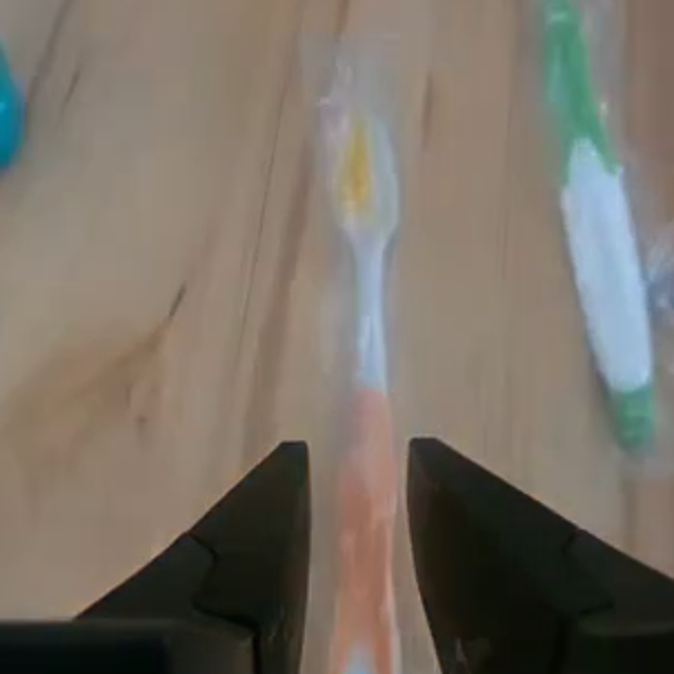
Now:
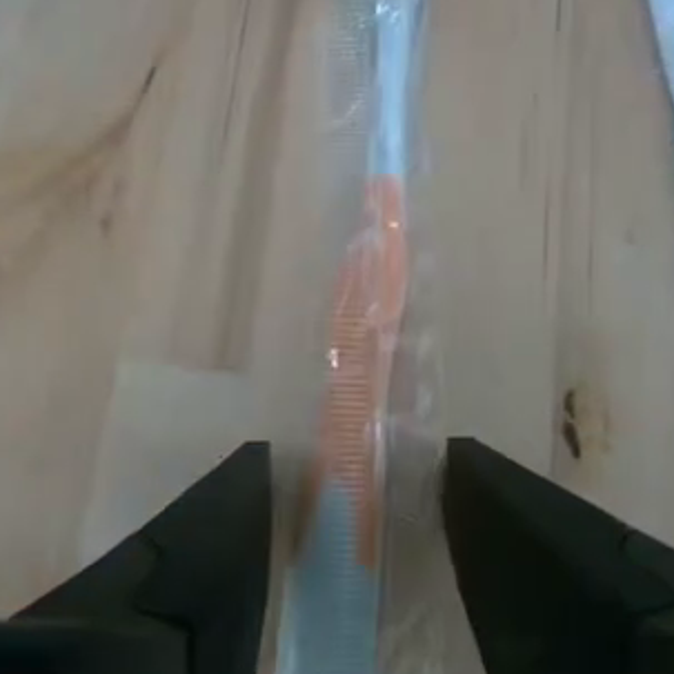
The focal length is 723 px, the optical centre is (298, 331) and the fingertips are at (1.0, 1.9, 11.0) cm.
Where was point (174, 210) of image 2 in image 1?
[199, 412]
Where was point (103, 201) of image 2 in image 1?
[140, 402]
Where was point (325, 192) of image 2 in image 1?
[325, 401]
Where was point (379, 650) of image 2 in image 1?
out of view
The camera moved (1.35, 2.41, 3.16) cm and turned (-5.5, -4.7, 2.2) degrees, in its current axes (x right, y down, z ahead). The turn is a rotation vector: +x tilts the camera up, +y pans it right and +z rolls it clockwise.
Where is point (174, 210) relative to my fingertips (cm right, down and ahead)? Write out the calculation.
In image 1: (199, 412)
Lens distortion: small
Corrected for the turn = (199, 412) rotated by (5.5, 4.7, -2.2) degrees = (261, 344)
Parallax in y = 344 - 210 = 134 px
Pixels from centre = 344 - 331 = 13 px
Depth = (focal length * move down - pixels from centre * move ahead) / parallax = (723 * 2.41 - 13 * 3.16) / 134 = (1742.43 - 41.08) / 134 = 1701.35 / 134 = 12.7 cm
Right of the camera = (x - centre x) * depth / focal length = (174 - 298) * 12.7 / 723 = -2.2 cm
Down from the camera = (y - centre y) * depth / focal length = (210 - 331) * 12.7 / 723 = -2.1 cm
From the fingertips = (right, down, depth) - fingertips = (-2.2, -2.1, 12.7) - (1.0, 1.9, 11.0) = (-3.2, -4.0, 1.7) cm
Would closing now pinch that exact spot? no
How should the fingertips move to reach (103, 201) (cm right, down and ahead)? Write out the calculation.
In image 1: (140, 402)
Lens distortion: small
Corrected for the turn = (140, 402) rotated by (5.5, 4.7, -2.2) degrees = (203, 337)
Parallax in y = 337 - 201 = 136 px
Pixels from centre = 337 - 331 = 6 px
Depth = (focal length * move down - pixels from centre * move ahead) / parallax = (723 * 2.41 - 6 * 3.16) / 136 = (1742.43 - 18.96) / 136 = 1723.47 / 136 = 12.7 cm
Right of the camera = (x - centre x) * depth / focal length = (103 - 298) * 12.7 / 723 = -3.4 cm
Down from the camera = (y - centre y) * depth / focal length = (201 - 331) * 12.7 / 723 = -2.3 cm
From the fingertips = (right, down, depth) - fingertips = (-3.4, -2.3, 12.7) - (1.0, 1.9, 11.0) = (-4.4, -4.2, 1.7) cm
Would closing now pinch that exact spot? no
